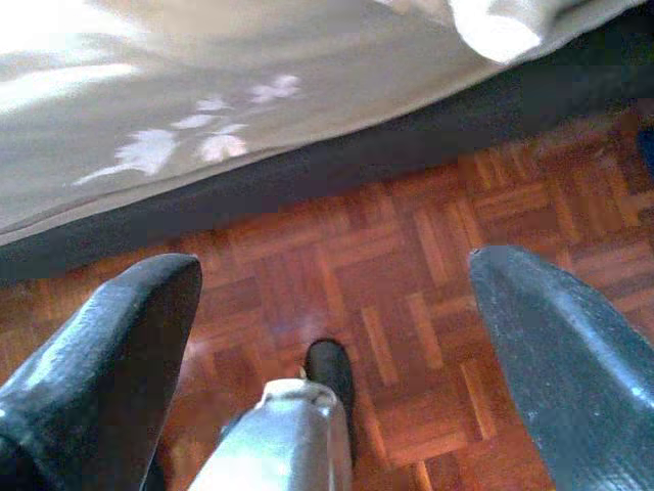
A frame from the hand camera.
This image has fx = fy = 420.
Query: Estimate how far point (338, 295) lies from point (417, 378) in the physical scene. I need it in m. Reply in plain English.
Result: As the crow flies, point (417, 378) to point (338, 295) is 0.181 m.
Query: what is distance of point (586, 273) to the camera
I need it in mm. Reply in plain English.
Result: The range from the camera to point (586, 273) is 679 mm.
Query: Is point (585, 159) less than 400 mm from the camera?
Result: no
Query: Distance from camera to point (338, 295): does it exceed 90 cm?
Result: no
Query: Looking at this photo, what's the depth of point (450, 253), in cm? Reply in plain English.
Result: The camera is separated from point (450, 253) by 67.3 cm.
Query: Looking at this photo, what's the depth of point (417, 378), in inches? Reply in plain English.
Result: In this image, the depth of point (417, 378) is roughly 25.9 in.
